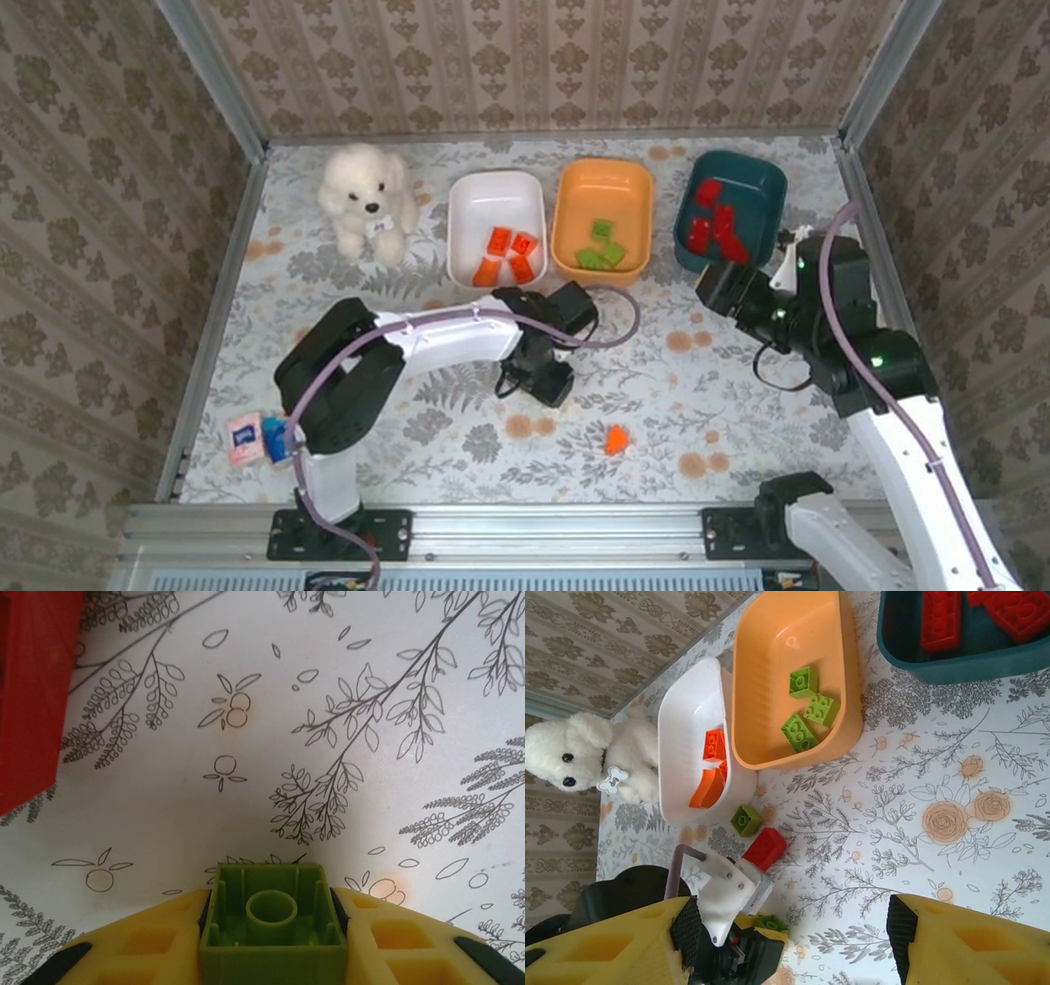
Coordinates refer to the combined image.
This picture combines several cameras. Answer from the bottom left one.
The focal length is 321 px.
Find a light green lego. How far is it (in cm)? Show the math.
Pixel: (273, 940)
Edges: (204, 924), (339, 924)
Span in the image = 339 - 204 = 135 px
Actual span ≈ 3.2 cm
Depth = focal length · actual span / span in the image = 321 · 3.2 / 135 = 7.6 cm
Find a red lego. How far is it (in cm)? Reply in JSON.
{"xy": [32, 689], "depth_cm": 6.0}
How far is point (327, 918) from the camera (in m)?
0.083
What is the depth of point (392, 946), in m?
0.071
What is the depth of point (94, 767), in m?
0.083
